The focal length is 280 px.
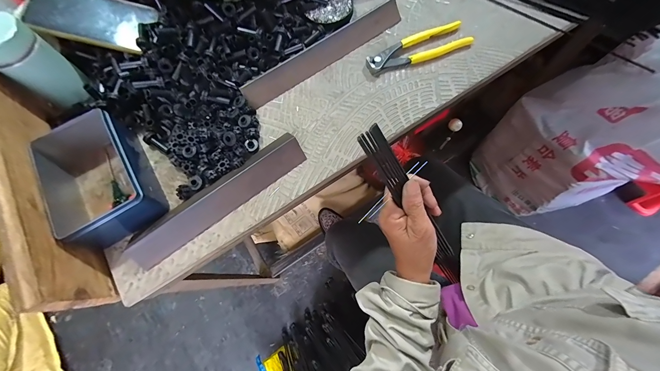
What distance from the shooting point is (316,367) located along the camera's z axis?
35.97 inches

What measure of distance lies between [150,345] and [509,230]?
4.212 feet

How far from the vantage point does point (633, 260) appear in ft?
3.552

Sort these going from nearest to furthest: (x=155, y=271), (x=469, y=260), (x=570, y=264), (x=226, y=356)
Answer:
(x=155, y=271)
(x=570, y=264)
(x=469, y=260)
(x=226, y=356)

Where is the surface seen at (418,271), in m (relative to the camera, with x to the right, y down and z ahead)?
(0.095, 0.093, 0.299)

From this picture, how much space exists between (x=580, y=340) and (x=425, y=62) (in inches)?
14.88

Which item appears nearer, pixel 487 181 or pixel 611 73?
pixel 611 73

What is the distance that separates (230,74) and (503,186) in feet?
3.516

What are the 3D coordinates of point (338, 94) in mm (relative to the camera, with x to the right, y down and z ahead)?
(12, -135, 414)

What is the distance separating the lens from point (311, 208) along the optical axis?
1040 millimetres

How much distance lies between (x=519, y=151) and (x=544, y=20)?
60.7 centimetres

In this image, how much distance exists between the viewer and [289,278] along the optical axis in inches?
43.42

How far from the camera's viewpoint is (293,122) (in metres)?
0.401

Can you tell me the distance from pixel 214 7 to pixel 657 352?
1.925 feet

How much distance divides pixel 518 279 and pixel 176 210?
18.74 inches

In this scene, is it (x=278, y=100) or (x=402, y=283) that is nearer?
(x=402, y=283)

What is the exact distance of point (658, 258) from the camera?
106.6cm

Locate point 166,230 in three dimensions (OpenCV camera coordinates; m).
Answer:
(-0.201, 0.055, 0.341)

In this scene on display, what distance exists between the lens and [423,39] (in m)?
0.433

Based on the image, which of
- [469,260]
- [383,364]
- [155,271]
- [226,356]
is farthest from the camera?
[226,356]

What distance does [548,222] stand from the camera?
3.750 ft

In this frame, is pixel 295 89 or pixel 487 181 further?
pixel 487 181

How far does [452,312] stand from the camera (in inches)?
16.23
